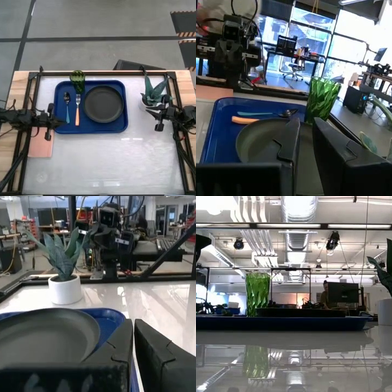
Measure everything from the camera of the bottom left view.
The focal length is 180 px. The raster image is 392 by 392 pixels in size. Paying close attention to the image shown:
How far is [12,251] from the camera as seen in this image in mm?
4642

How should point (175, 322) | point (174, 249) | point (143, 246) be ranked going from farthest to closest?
1. point (143, 246)
2. point (174, 249)
3. point (175, 322)

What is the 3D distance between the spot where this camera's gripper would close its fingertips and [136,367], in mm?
230

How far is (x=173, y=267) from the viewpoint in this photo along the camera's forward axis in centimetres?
86.1

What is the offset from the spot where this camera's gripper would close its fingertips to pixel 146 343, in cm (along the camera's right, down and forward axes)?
(-0.2, 0.1, -3.4)

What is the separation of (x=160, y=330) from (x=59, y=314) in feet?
0.822

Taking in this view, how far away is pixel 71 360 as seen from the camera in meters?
0.324

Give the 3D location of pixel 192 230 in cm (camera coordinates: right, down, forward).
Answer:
(37.7, -25.6, 66.6)

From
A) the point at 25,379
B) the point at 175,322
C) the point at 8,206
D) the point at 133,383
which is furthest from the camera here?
the point at 8,206

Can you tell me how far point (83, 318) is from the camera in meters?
0.420

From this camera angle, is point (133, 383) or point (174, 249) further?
point (174, 249)

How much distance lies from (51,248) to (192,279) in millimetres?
584

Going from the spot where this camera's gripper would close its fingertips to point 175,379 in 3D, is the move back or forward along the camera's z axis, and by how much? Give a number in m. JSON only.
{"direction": "back", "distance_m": 0.060}

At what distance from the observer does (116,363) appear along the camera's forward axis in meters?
0.056

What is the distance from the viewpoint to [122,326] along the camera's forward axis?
8.9 cm

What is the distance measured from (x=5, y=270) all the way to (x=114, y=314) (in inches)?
189.69

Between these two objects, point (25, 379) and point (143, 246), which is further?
point (143, 246)

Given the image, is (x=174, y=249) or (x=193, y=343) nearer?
(x=193, y=343)

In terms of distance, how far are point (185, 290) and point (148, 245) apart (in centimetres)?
73.8

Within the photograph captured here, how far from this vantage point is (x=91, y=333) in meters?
0.374

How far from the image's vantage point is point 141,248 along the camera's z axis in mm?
1163

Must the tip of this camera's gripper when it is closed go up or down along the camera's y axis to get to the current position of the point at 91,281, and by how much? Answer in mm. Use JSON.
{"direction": "up", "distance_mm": 74}

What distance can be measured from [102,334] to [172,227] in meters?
4.859

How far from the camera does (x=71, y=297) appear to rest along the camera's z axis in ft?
1.888

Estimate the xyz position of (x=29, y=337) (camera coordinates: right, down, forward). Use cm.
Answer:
(-14.9, 9.7, 40.6)

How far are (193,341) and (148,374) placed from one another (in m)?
0.347

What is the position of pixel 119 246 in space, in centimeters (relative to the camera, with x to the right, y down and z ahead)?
(6.7, -14.4, 53.8)
